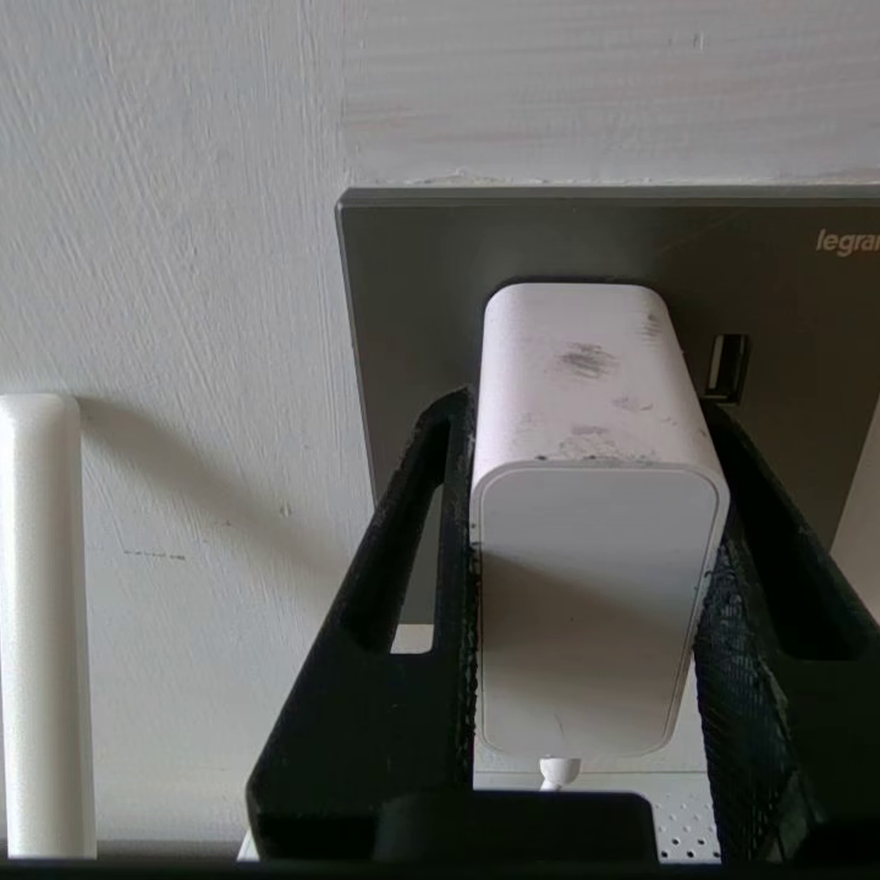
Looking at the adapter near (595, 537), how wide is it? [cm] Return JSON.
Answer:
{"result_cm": 3.0}
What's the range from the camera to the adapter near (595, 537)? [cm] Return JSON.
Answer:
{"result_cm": 9.4}
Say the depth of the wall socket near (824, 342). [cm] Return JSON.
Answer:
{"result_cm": 12.7}
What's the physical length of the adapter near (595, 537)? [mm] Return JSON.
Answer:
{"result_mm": 71}
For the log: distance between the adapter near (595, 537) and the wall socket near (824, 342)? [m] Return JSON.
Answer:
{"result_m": 0.059}
